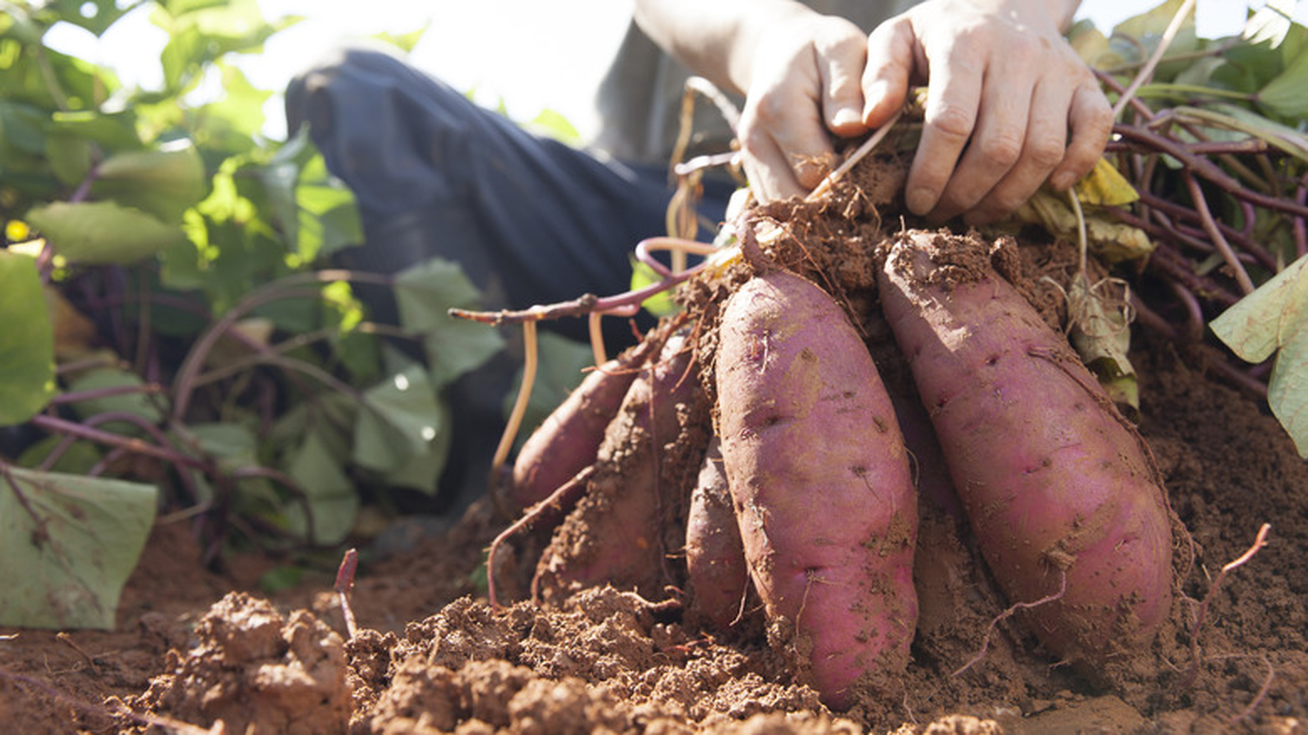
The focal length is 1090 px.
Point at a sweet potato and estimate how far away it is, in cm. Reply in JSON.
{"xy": [1032, 453], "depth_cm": 46.1}
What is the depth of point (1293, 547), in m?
0.497
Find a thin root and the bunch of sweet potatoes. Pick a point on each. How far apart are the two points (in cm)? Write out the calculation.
Thin root: pixel (1008, 615), depth ≈ 46.4 cm
Bunch of sweet potatoes: pixel (857, 474), depth ≈ 46.2 cm
Gap across the image ≈ 8.9 cm
Depth gap = 46.4 − 46.2 = 0.2 cm
Distance = √(gap across the image² + depth gap²) = √(8.9² + 0.2²) = 8.9 cm
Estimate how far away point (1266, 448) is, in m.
0.535
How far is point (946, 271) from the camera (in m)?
0.488
